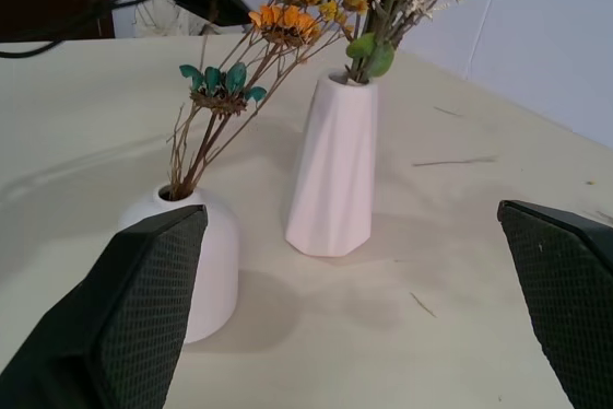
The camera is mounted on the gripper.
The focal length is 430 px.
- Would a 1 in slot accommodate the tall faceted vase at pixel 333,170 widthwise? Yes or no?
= No
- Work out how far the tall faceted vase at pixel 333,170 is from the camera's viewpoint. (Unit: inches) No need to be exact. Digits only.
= 13
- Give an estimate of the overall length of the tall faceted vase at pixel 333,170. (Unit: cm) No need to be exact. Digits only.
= 14
